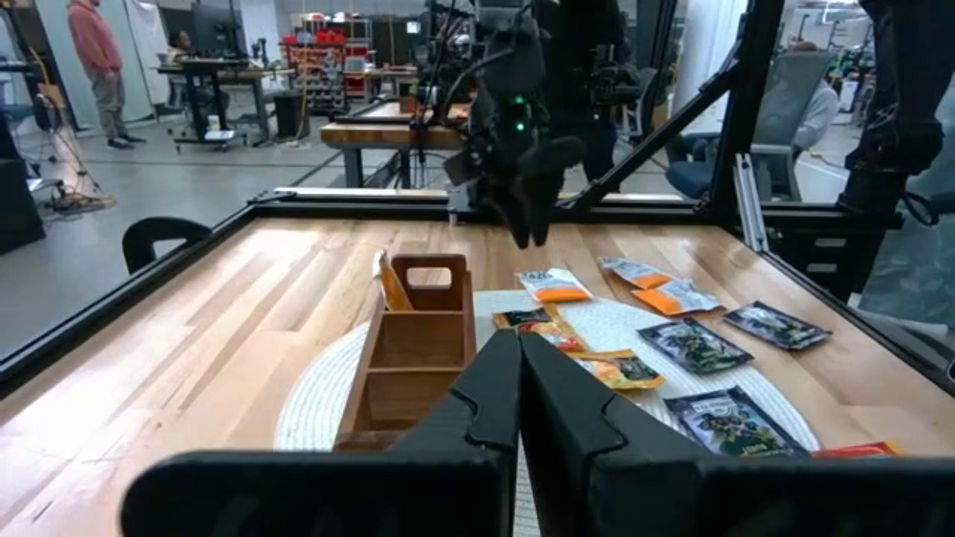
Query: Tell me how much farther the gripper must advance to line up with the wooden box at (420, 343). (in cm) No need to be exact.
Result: 24 cm
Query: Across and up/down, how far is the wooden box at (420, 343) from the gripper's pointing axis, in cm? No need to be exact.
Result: 6 cm left; 13 cm down
